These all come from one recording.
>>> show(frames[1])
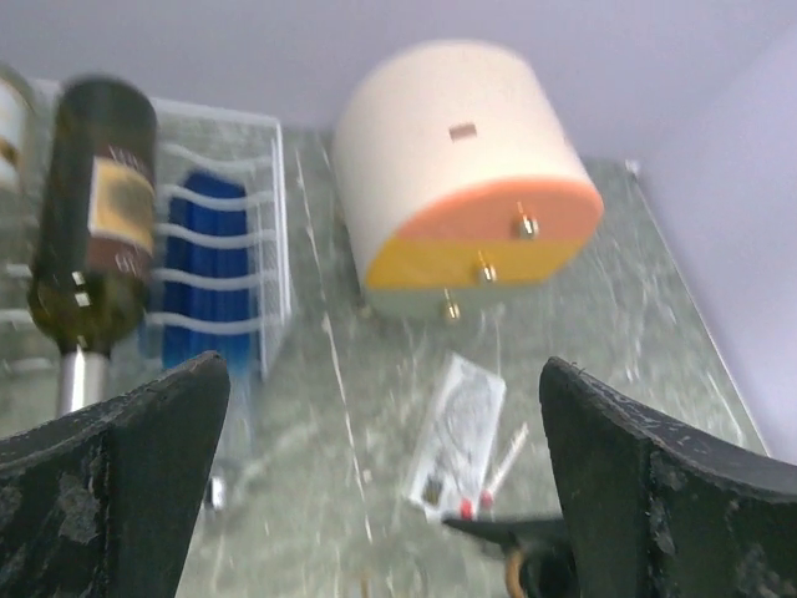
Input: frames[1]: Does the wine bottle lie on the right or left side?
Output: left
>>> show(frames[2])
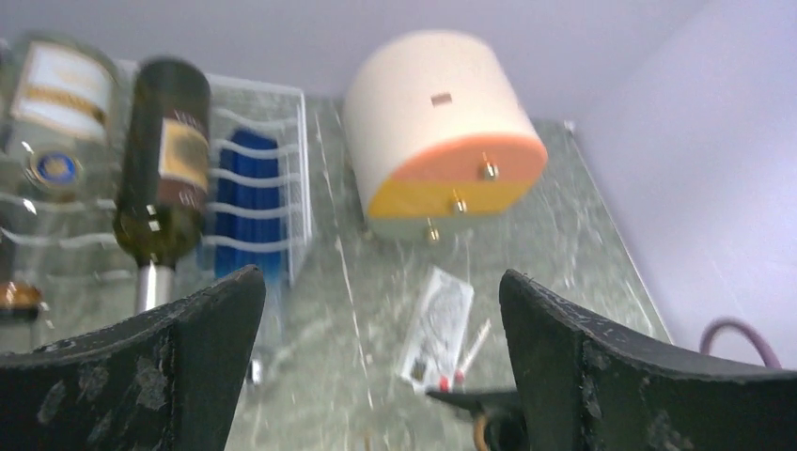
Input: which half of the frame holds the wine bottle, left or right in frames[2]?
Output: left
